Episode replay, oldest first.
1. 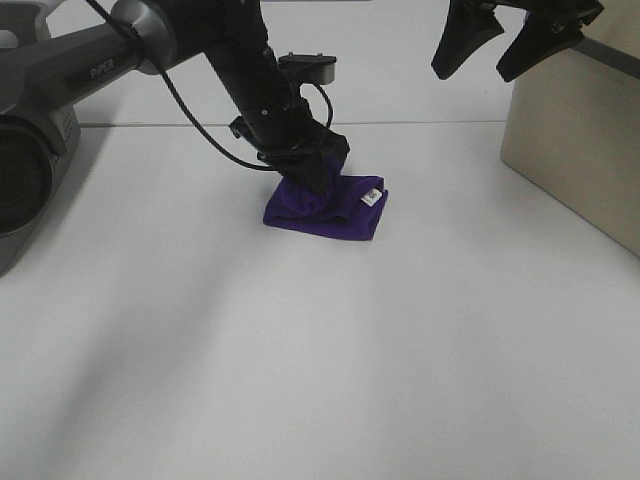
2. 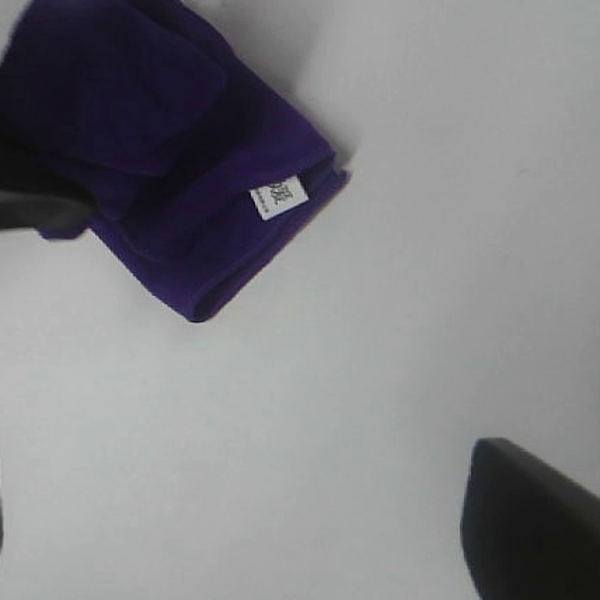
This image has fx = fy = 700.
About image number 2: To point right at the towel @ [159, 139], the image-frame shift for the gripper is up.
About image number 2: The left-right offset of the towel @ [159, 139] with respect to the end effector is twenty-six millimetres left.
